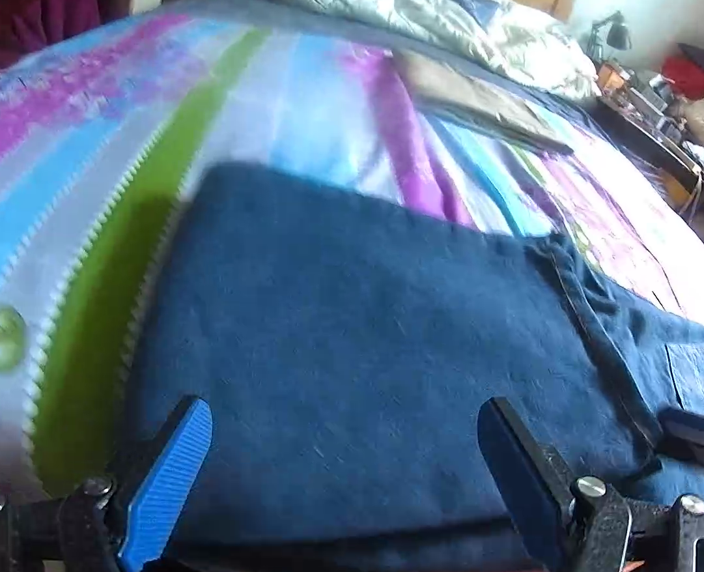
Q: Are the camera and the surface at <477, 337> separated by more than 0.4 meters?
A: nope
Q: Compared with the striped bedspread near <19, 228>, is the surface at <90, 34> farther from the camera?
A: yep
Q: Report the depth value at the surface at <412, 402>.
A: 0.190 meters
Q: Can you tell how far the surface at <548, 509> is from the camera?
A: 0.067 meters
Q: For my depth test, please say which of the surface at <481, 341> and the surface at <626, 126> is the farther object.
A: the surface at <626, 126>
